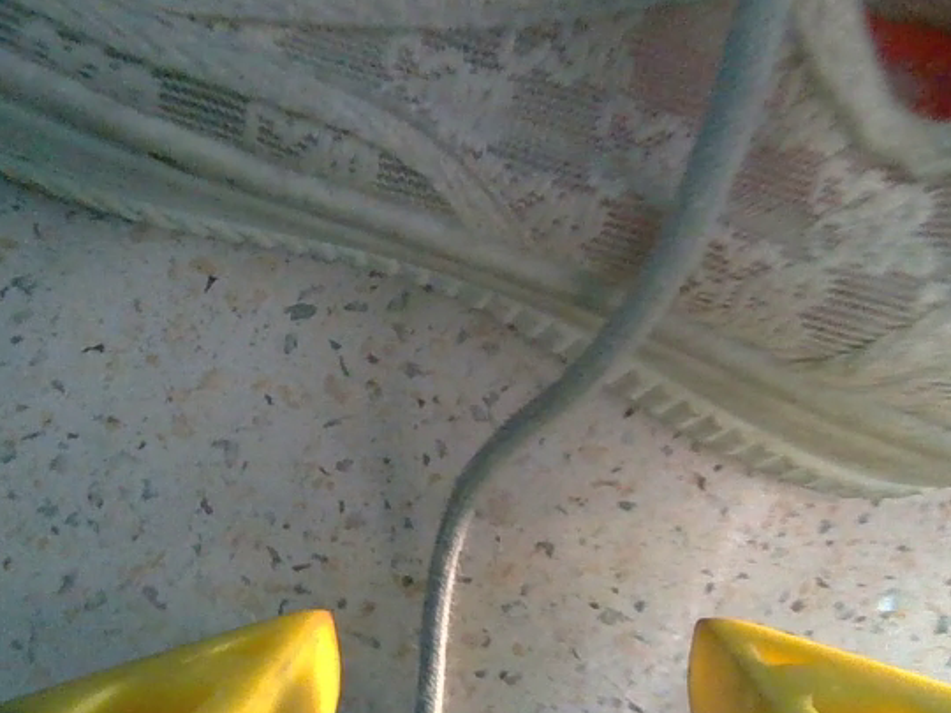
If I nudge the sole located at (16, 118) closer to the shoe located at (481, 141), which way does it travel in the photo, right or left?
right
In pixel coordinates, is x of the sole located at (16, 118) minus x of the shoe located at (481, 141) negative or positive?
negative
